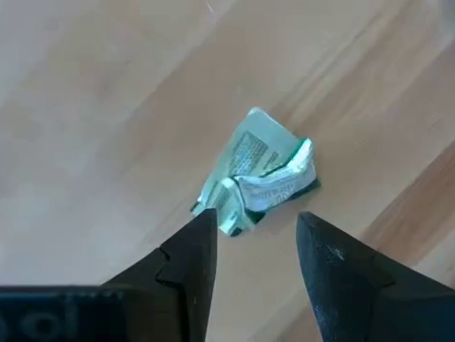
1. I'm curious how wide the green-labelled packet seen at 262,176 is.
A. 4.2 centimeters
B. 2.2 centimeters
A
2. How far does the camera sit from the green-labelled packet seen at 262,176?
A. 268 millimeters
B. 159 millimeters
B
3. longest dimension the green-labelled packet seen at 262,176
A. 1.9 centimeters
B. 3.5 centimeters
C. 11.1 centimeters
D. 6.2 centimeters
D
